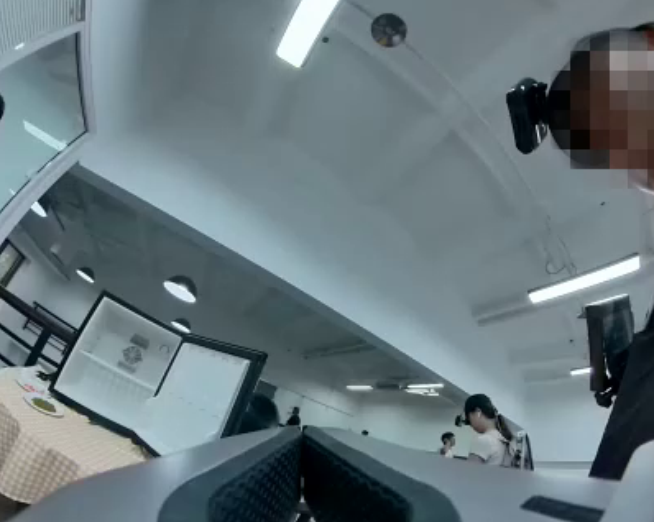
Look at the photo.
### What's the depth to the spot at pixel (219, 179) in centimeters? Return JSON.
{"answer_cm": 227}

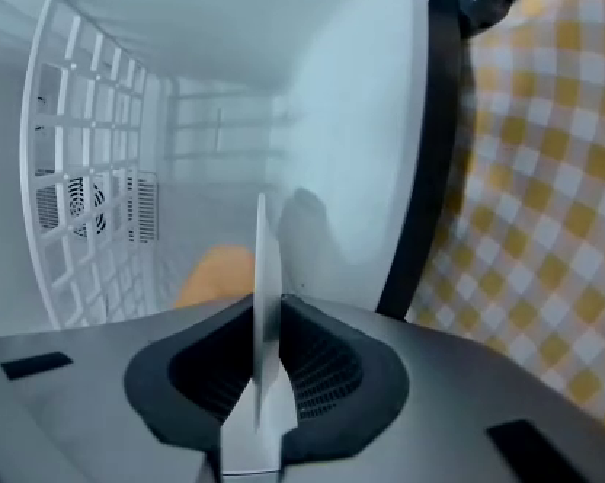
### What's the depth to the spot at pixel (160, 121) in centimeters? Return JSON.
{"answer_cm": 20}

